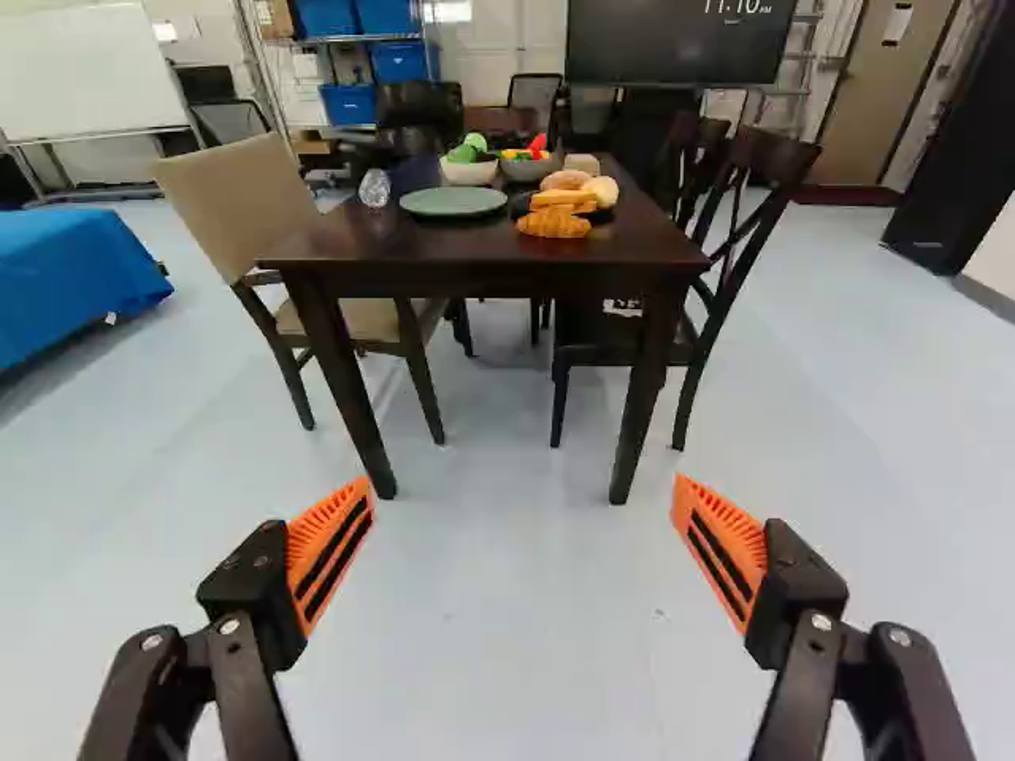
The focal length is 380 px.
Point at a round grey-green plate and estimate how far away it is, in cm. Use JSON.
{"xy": [454, 202], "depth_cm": 86.7}
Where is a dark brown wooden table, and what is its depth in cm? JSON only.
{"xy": [460, 246], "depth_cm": 67.9}
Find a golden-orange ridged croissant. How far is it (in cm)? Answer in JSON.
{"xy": [551, 225], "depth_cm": 70.2}
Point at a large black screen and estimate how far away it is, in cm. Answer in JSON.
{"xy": [681, 45], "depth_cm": 298.4}
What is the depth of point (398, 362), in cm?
159.5
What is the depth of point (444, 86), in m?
2.79
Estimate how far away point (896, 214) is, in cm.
260.4
